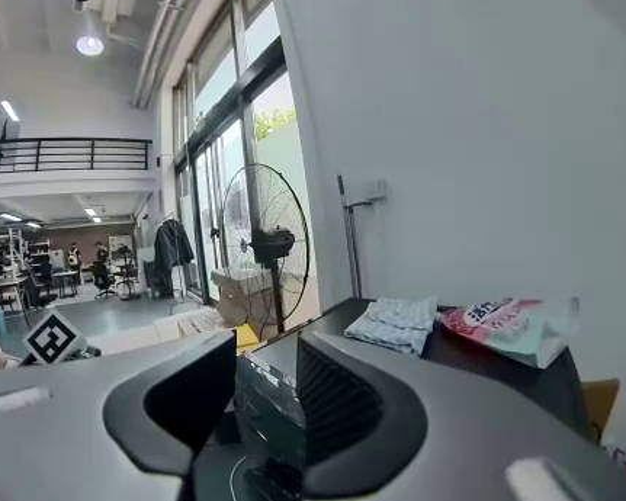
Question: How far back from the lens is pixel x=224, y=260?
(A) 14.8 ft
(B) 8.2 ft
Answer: (B) 8.2 ft

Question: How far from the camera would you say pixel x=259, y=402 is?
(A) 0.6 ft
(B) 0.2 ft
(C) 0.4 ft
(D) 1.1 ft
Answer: (D) 1.1 ft

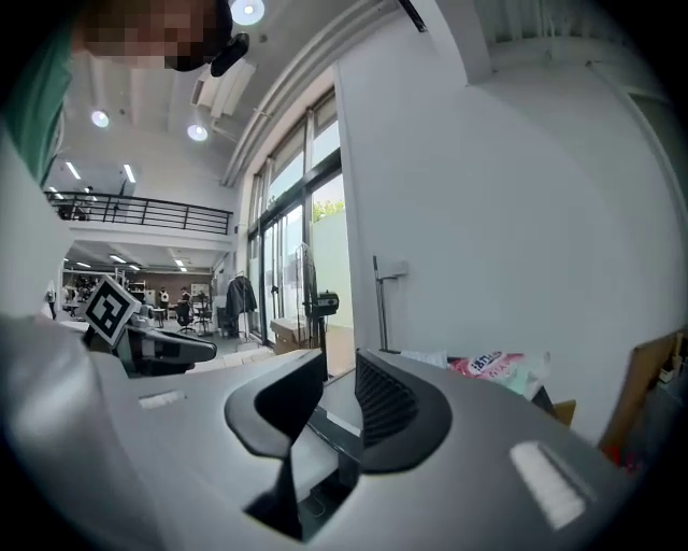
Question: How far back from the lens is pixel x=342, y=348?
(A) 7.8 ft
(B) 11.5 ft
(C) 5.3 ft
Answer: (C) 5.3 ft

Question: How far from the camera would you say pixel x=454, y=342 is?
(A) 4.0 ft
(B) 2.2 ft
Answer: (B) 2.2 ft

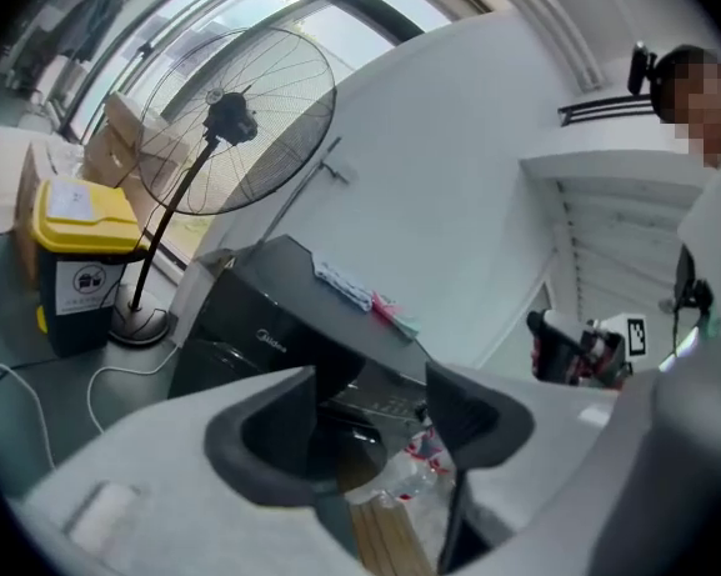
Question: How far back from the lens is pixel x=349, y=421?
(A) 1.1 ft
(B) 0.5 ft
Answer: (A) 1.1 ft

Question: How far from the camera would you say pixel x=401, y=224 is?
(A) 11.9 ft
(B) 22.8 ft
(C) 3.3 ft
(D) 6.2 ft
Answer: (C) 3.3 ft

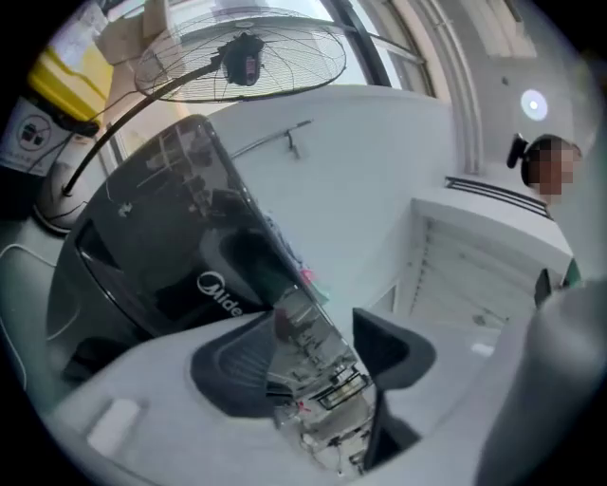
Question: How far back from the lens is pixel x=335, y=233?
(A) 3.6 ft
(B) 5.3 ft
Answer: (A) 3.6 ft

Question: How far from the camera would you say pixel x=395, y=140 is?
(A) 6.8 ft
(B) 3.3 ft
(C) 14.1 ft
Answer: (B) 3.3 ft

